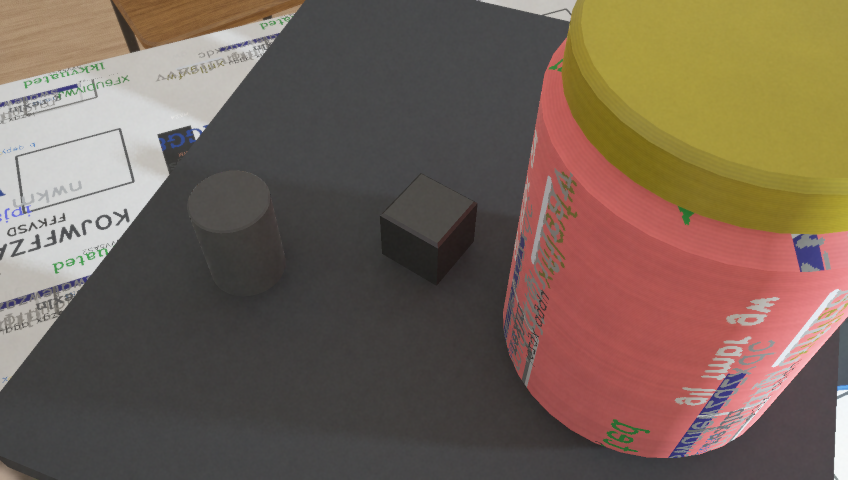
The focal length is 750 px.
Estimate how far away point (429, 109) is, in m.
0.31
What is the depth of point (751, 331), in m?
0.16
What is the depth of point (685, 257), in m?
0.14
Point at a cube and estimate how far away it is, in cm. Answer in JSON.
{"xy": [428, 228], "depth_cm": 24.1}
